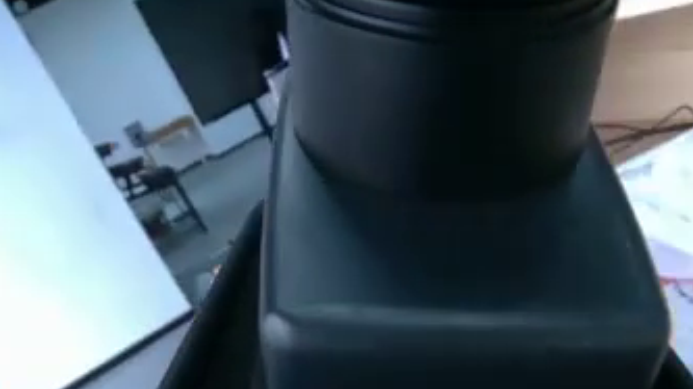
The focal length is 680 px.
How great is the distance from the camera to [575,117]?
0.228 ft

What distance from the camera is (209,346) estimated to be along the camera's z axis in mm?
87

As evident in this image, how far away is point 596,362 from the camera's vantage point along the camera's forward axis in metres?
0.06

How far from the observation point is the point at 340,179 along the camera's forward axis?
72 millimetres

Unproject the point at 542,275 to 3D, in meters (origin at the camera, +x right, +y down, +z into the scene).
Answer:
(0.018, 0.008, 0.063)

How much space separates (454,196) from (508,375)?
0.02m

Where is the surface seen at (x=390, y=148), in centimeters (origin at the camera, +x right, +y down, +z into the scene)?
(0.4, -0.4, 6.7)

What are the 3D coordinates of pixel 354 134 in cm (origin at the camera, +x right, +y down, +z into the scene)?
(0.1, -0.6, 6.8)

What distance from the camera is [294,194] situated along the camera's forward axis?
0.07m

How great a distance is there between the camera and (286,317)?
0.06m

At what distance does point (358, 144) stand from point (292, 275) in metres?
0.01

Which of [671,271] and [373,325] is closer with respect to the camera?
[373,325]

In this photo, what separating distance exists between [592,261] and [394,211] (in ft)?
0.07

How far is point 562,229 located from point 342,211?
2.2cm

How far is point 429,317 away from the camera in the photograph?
59 mm

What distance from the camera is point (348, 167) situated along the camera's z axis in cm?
7.0

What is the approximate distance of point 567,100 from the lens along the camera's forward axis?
67 mm

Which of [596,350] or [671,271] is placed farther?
[671,271]

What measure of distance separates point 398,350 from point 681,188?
545mm

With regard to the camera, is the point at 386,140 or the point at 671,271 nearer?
the point at 386,140
